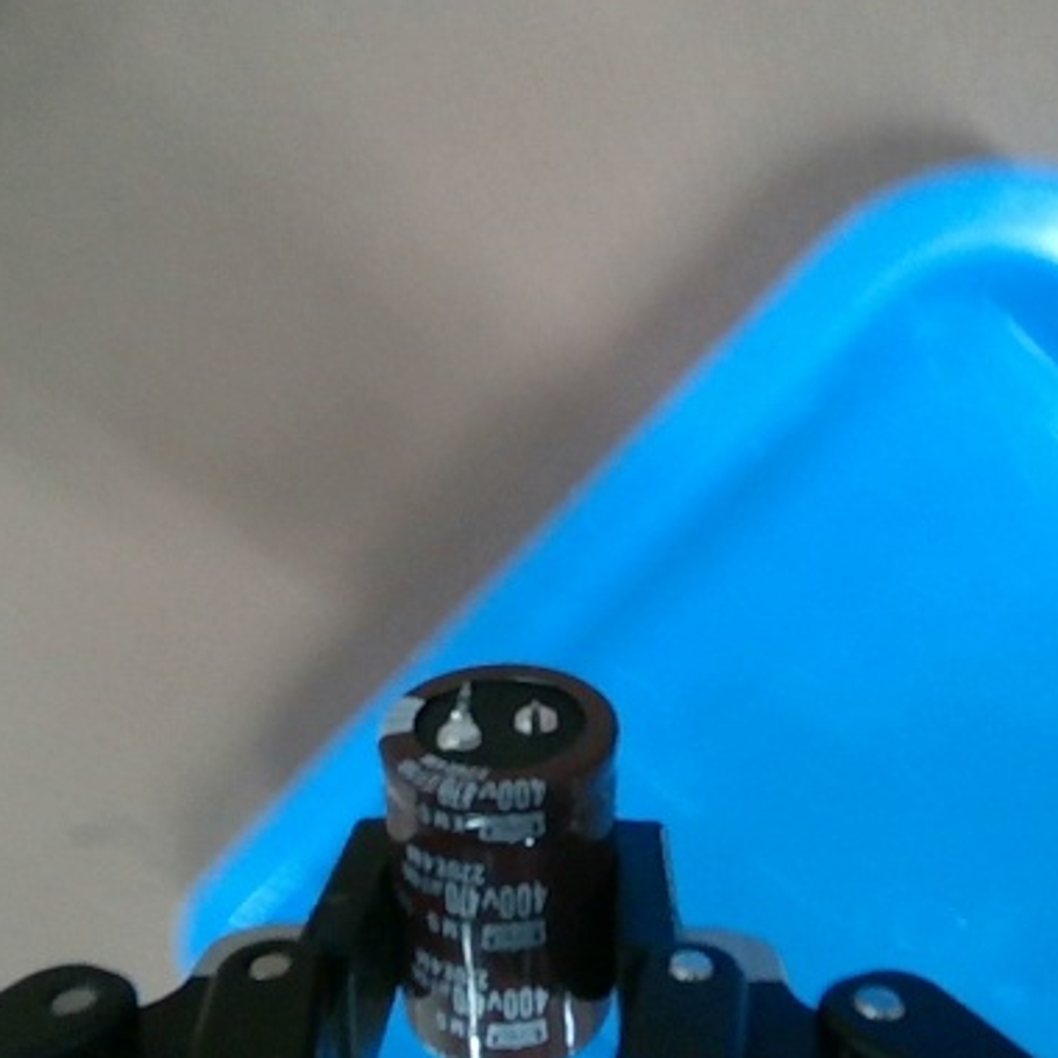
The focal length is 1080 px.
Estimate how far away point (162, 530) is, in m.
0.245
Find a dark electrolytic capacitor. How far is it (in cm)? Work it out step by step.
Pixel: (494, 753)
Opposite edges: (396, 870), (611, 870)
Size in pixels = 611 − 396 = 215 px
Physical size ≈ 2.7 cm
Depth = focal length × physical size / size in pixels = 1080 × 2.7 / 215 = 13.6 cm
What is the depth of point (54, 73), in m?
0.212
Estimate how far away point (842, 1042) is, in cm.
10.5
